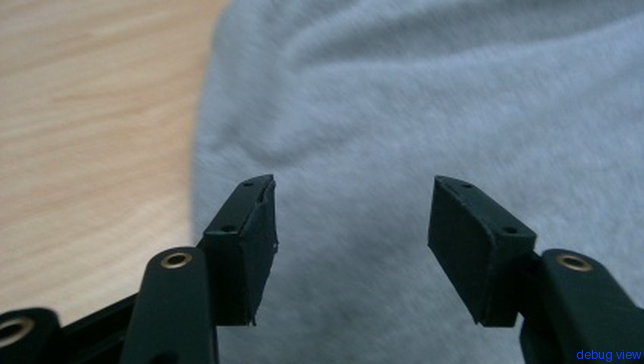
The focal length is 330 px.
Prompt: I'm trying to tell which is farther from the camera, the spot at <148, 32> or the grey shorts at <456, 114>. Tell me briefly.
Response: My answer is the spot at <148, 32>.

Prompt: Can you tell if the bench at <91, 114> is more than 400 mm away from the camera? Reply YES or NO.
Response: NO

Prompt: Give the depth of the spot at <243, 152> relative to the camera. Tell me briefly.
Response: That's 167 mm.

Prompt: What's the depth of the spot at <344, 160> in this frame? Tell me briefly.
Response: Somewhere near 162 mm.

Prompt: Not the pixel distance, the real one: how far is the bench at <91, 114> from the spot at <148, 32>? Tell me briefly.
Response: Roughly 76 mm in a straight line.

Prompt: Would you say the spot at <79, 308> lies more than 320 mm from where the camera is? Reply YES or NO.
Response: NO

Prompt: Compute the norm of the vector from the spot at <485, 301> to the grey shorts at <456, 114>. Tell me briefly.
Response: The distance is about 125 mm.

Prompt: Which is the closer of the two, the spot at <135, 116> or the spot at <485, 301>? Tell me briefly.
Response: Closer: the spot at <485, 301>

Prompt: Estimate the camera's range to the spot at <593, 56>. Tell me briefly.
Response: About 197 mm from the camera.

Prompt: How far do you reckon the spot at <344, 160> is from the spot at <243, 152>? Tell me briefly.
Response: roughly 51 mm

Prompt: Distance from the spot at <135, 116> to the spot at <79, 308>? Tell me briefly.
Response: They're about 103 mm apart.

